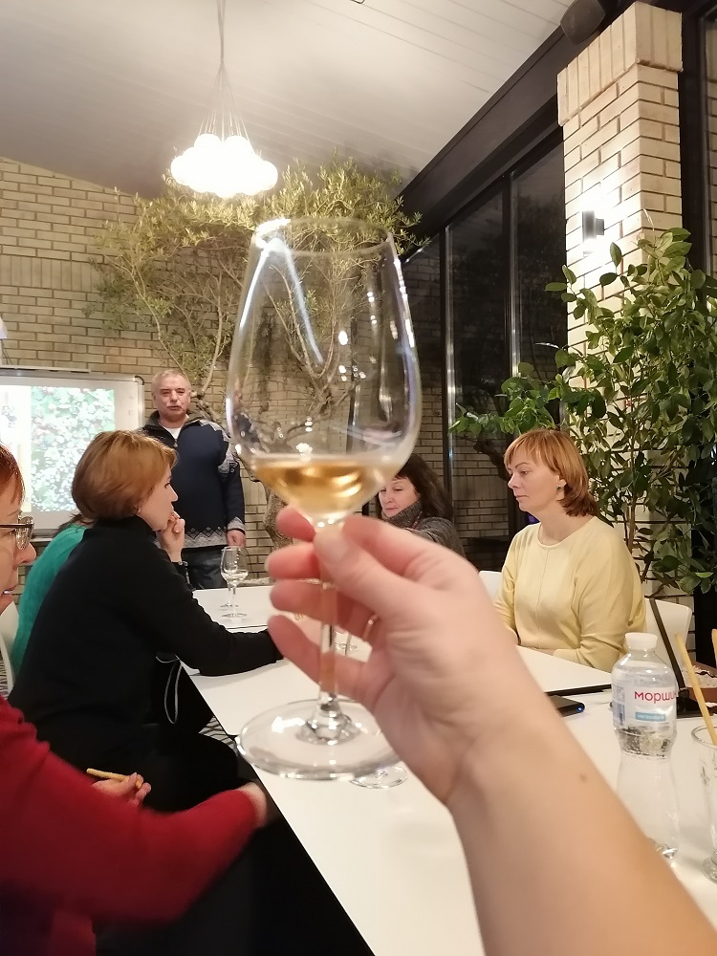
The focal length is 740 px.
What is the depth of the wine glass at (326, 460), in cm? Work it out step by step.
Endpoints: (322, 218), (322, 779)
True size ≈ 24.0 cm
Size in the image = 779 − 218 = 561 px
Distance = focal length × true size / size in the image = 740 × 24.0 / 561 = 31.7 cm
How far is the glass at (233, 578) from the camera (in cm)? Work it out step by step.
Endpoints: (234, 546), (234, 620)
True size ≈ 23.2 cm
Size in the image = 620 − 546 = 74 px
Distance = focal length × true size / size in the image = 740 × 23.2 / 74 = 232.0 cm
